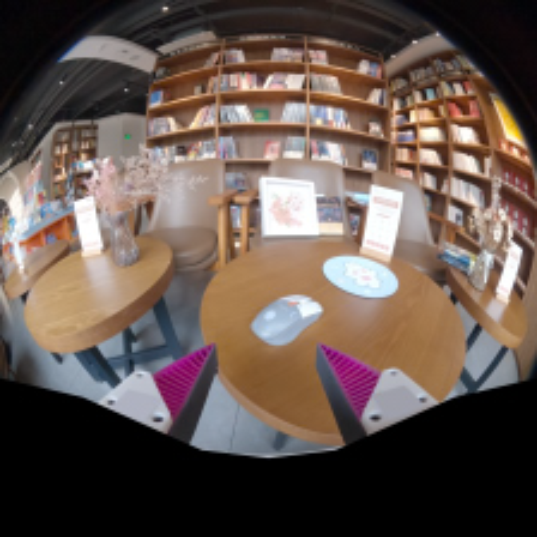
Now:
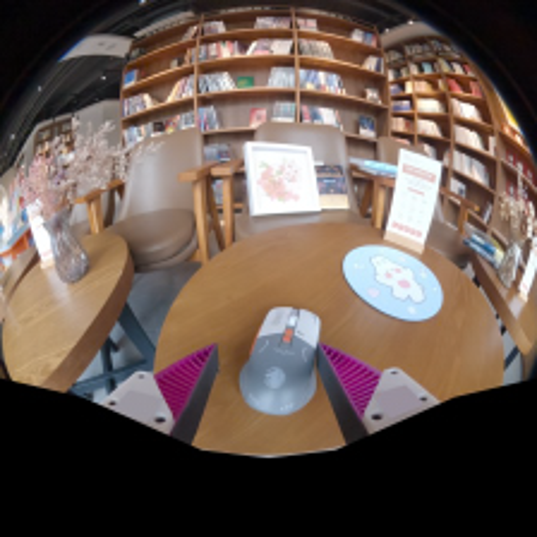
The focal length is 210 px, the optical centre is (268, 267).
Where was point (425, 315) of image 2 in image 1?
[378, 295]
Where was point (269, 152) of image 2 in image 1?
[279, 185]
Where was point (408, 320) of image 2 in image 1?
[363, 296]
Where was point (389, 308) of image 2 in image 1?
[350, 289]
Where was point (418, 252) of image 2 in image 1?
[385, 261]
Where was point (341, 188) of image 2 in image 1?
[337, 216]
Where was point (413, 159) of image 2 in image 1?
[382, 192]
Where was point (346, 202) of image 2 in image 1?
[341, 229]
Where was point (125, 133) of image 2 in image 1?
[150, 152]
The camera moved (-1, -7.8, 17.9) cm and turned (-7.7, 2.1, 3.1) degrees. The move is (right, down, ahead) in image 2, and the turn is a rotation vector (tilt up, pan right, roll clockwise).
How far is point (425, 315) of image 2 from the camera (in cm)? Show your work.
Match in image 1: (378, 295)
Lens distortion: too large to triangulate
Estimated depth ≈ 24.0 cm
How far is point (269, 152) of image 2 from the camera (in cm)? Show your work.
Match in image 1: (279, 185)
Lens distortion: too large to triangulate
Estimated depth ≈ 72.6 cm
